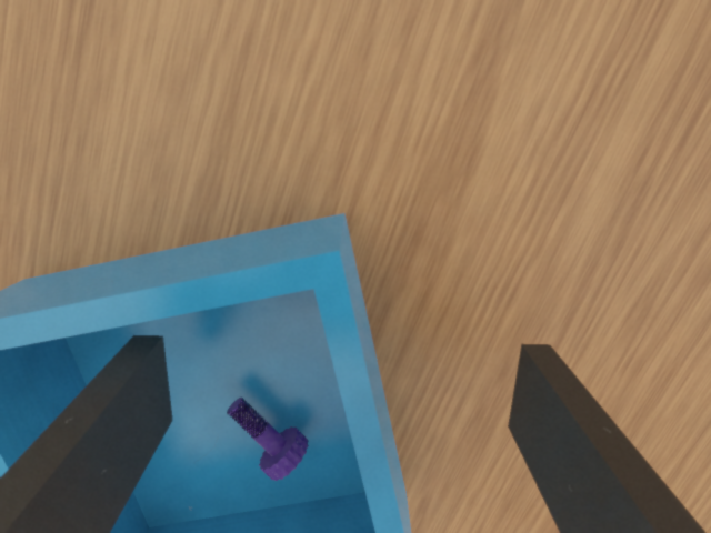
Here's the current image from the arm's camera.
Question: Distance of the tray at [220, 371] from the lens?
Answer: ~0.133 meters

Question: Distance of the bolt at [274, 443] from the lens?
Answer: ~0.129 meters

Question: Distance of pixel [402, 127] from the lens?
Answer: ~0.115 meters

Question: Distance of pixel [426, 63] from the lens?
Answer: ~0.111 meters

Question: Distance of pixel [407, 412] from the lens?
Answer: ~0.141 meters

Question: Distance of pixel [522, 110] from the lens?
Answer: ~0.114 meters

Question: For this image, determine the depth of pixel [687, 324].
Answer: ~0.131 meters

